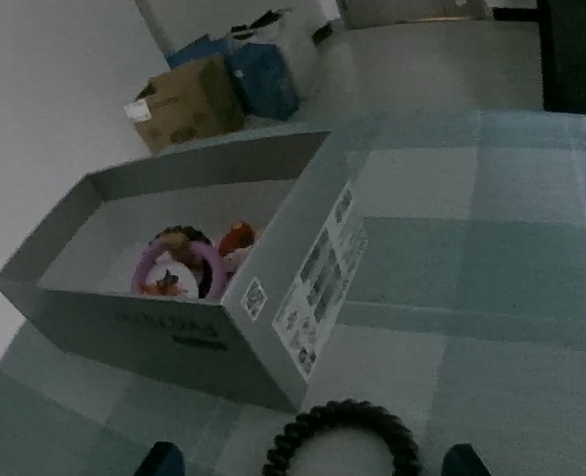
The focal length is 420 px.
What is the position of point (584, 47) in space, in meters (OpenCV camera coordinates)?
(0.295, -0.226, 0.330)

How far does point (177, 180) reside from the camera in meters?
0.23

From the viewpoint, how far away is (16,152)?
871 mm

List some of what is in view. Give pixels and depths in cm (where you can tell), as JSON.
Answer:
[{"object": "grey box", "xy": [183, 334], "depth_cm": 12.8}, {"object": "cloth", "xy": [539, 408], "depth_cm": 11.1}, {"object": "purple ring", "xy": [178, 268]}, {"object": "black ribbed bracelet", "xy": [342, 470]}]

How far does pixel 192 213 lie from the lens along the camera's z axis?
238mm

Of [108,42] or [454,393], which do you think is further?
[108,42]

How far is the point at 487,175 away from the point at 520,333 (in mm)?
108

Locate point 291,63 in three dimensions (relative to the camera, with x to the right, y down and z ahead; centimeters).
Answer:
(-1.2, -65.5, 145.8)

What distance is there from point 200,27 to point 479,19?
4.953ft

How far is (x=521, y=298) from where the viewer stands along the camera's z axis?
0.480 feet

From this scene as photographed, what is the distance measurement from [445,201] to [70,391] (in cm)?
22.5

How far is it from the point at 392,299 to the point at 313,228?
0.05 metres

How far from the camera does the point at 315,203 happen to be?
0.15m

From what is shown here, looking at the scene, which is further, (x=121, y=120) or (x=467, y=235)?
(x=121, y=120)

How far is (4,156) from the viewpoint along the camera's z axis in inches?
33.17

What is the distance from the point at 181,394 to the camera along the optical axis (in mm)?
167

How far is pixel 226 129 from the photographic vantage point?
3.718 ft

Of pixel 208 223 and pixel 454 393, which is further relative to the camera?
pixel 208 223
